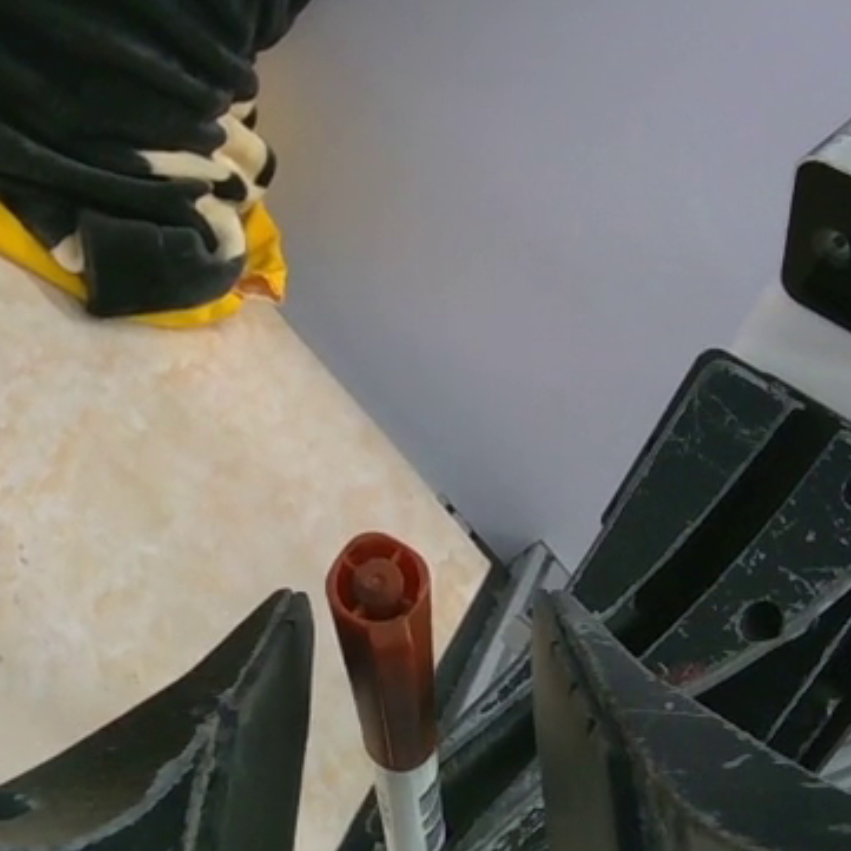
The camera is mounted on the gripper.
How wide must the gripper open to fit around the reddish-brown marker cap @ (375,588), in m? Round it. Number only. 0.01
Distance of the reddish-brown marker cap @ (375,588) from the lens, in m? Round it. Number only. 0.12
